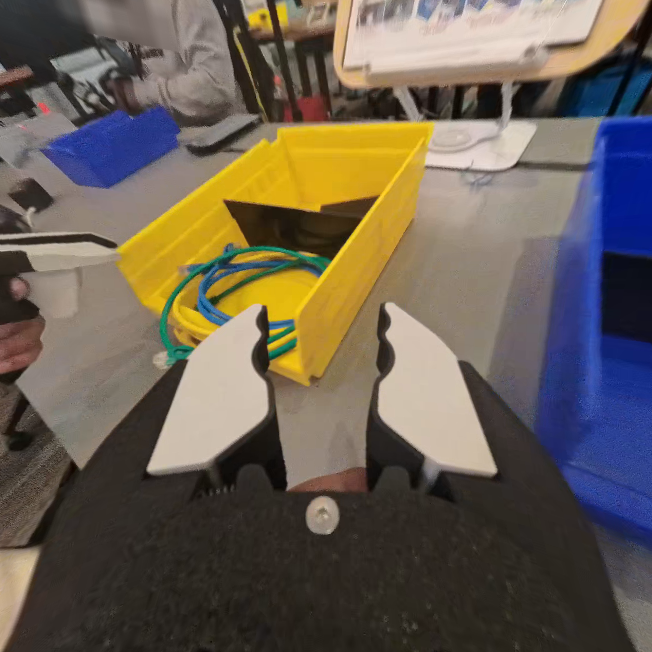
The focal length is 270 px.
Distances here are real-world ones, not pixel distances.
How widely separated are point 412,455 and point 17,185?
1095 millimetres

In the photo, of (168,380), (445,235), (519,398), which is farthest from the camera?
(445,235)

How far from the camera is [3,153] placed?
1052 millimetres

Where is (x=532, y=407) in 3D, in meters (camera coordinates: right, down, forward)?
(0.151, 0.059, 0.199)

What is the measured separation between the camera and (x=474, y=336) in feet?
0.796

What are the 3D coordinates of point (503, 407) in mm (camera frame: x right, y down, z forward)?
(49, 22, 75)

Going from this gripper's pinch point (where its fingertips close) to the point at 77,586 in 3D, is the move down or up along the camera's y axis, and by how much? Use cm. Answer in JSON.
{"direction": "down", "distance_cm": 5.1}

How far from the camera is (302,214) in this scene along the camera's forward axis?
0.932 ft

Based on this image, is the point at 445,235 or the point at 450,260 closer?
the point at 450,260

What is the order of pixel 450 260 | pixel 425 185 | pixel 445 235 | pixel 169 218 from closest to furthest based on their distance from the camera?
1. pixel 169 218
2. pixel 450 260
3. pixel 445 235
4. pixel 425 185

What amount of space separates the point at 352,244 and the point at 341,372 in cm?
11.2

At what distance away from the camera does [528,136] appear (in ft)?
1.417

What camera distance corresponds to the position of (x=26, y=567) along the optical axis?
21.1 cm

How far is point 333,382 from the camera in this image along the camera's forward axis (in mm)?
242

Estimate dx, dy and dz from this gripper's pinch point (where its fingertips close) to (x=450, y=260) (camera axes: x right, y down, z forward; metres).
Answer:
(0.140, -0.063, 0.162)

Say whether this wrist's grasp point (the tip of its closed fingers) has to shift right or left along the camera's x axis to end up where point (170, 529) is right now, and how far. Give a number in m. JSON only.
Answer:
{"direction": "left", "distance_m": 0.026}

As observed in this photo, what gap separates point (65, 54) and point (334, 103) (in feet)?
8.437

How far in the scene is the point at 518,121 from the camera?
47.4 cm

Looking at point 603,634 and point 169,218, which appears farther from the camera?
point 169,218

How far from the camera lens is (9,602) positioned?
0.191 meters

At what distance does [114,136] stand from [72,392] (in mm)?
739

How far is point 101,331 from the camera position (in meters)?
0.347

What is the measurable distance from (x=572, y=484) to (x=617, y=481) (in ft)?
0.222

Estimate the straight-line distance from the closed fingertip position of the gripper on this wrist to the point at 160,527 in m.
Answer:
0.109

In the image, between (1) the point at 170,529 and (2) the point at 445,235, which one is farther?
(2) the point at 445,235

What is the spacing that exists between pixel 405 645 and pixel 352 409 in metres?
0.189

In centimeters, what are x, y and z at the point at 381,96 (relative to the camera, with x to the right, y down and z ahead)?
(51.5, -213.7, 255.2)
